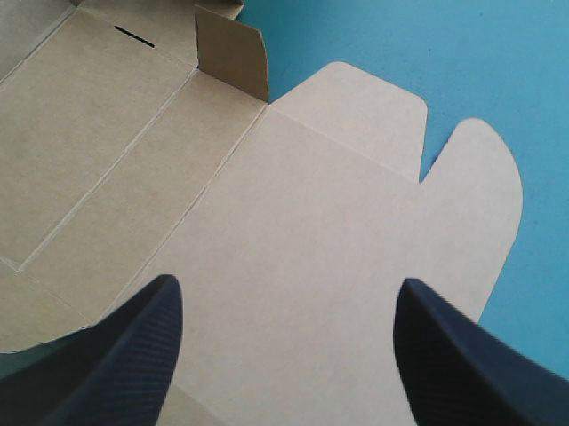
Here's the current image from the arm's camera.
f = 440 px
Next, the distance between the surface at (542,166) and the surface at (47,79).
A. 12 centimetres
B. 26 centimetres
C. 55 centimetres

C.

Estimate the distance from the camera to the surface at (452,299).
A. 188 centimetres
B. 87 centimetres
C. 19 centimetres
D. 40 centimetres

D.

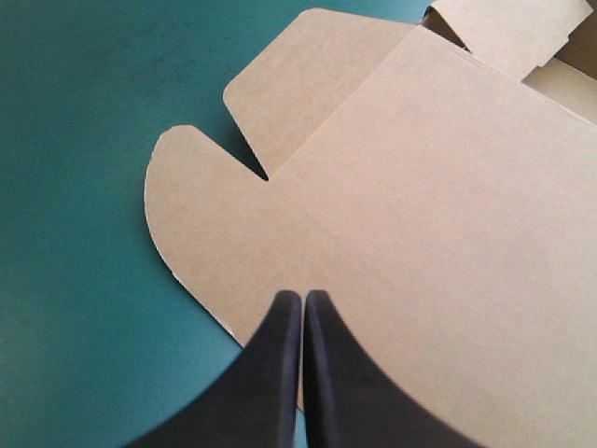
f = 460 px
Next, the distance between the surface at (564,55) and the surface at (30,379).
A. 169 centimetres
B. 58 centimetres
C. 288 centimetres
D. 99 centimetres

B.

Estimate the distance from the camera to the surface at (30,379).
A. 17 centimetres
B. 9 centimetres
C. 30 centimetres
D. 5 centimetres

C.

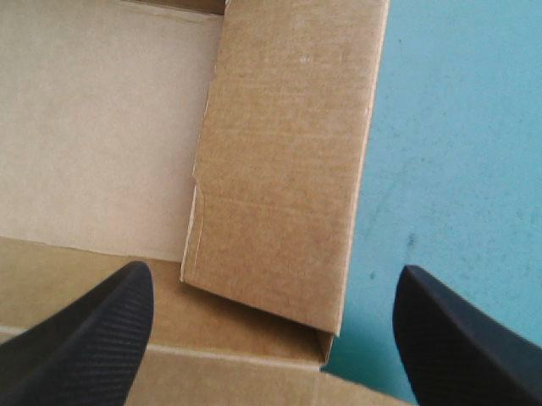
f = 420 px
Next, the distance between the surface at (381,194) and the surface at (466,188).
A. 12 centimetres
B. 6 centimetres
C. 3 centimetres
D. 2 centimetres

B.

Estimate the distance from the camera to the surface at (191,88).
A. 83 centimetres
B. 30 centimetres
C. 50 centimetres

B.

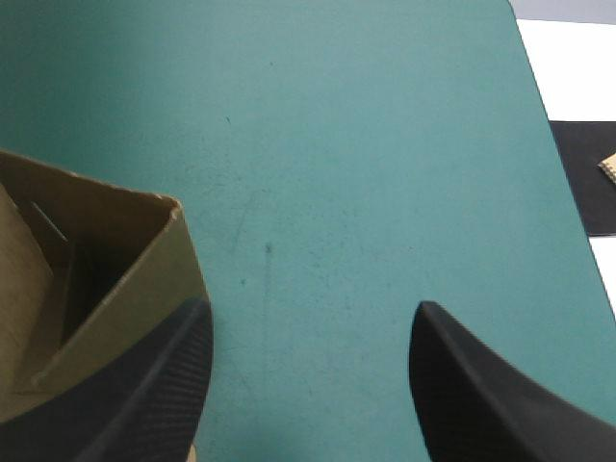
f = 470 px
Next, the distance between the surface at (367,388) and the surface at (495,166).
A. 41 centimetres
B. 26 centimetres

B.

Estimate the distance from the camera to the surface at (72,132).
A. 25 centimetres
B. 13 centimetres
C. 46 centimetres

C.

